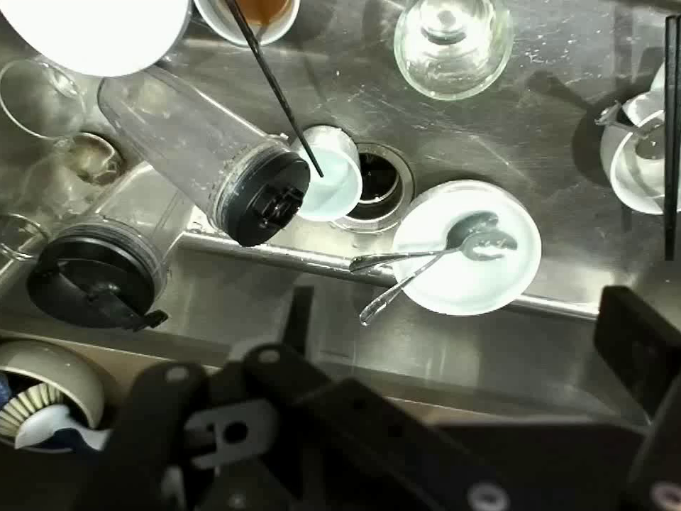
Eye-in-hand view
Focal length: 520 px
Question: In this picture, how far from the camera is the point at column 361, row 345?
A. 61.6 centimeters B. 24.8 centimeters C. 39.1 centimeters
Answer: A

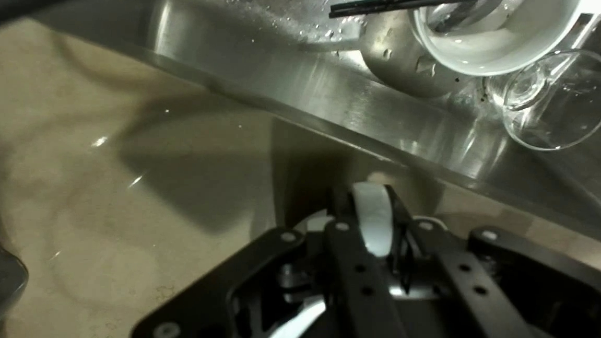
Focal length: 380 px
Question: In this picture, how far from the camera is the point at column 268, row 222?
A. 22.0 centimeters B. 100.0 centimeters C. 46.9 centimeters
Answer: A

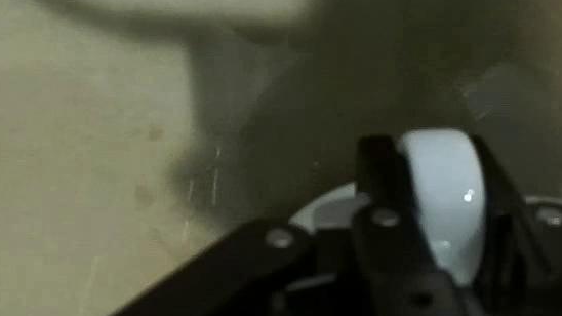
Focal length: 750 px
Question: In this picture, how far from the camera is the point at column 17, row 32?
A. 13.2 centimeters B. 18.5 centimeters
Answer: B

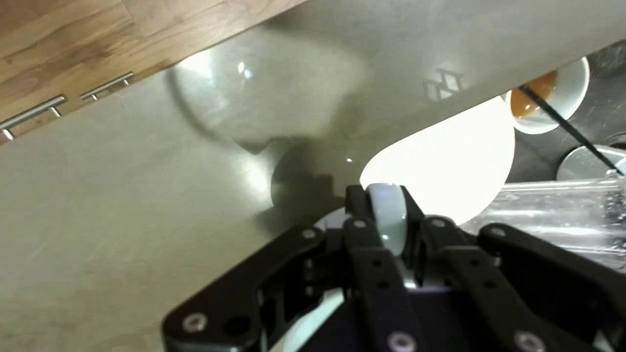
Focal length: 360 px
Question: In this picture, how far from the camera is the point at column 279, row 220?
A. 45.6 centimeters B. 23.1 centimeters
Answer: B

